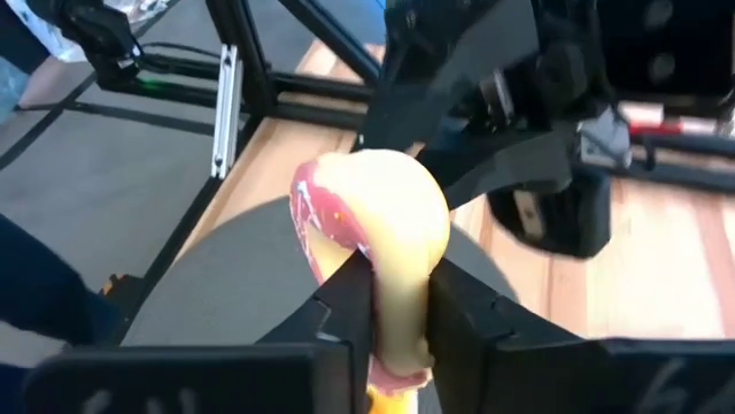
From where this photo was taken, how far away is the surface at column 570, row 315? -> 12.9 inches
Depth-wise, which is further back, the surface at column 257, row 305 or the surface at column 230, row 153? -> the surface at column 230, row 153
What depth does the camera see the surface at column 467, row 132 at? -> 5.7 inches
